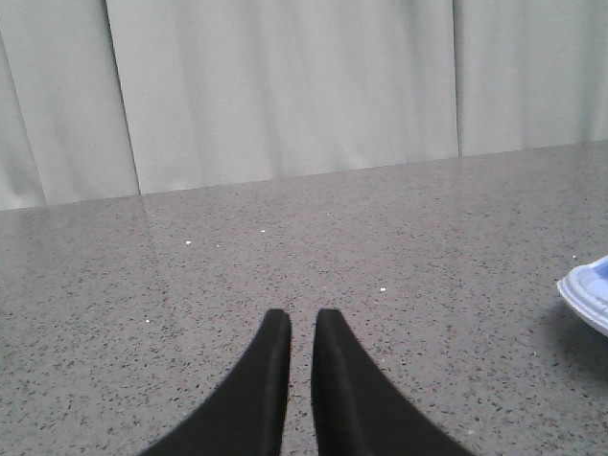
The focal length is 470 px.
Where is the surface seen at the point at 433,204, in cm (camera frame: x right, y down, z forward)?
(13.4, -2.4, 48.6)

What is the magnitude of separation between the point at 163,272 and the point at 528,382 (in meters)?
0.281

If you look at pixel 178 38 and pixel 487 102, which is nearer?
pixel 178 38

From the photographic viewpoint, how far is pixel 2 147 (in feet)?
1.922

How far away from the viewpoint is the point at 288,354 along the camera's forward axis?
92 millimetres

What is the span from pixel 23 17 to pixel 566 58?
2.228 ft

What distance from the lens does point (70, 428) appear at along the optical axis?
0.795 feet

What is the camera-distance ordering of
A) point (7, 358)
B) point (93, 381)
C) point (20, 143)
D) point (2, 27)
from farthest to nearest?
1. point (20, 143)
2. point (2, 27)
3. point (7, 358)
4. point (93, 381)

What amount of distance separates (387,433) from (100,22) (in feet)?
1.971

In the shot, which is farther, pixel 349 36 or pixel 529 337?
pixel 349 36

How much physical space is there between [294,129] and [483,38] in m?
0.267

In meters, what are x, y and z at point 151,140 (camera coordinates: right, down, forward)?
(-0.193, -0.111, 0.595)

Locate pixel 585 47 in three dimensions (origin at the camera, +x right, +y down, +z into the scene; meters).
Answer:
(0.379, -0.243, 0.633)

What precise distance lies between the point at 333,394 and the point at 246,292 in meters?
0.276

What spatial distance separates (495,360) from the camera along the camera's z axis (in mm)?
259

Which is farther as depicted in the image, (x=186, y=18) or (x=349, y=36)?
(x=349, y=36)

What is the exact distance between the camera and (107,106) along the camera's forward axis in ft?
1.890

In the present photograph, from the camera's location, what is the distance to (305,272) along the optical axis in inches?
14.77

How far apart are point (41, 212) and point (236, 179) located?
0.240 m

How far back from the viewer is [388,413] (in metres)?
0.074

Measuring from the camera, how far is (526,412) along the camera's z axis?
0.736 feet

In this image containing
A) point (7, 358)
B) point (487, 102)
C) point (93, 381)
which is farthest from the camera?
point (487, 102)

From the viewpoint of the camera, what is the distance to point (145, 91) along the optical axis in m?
0.571
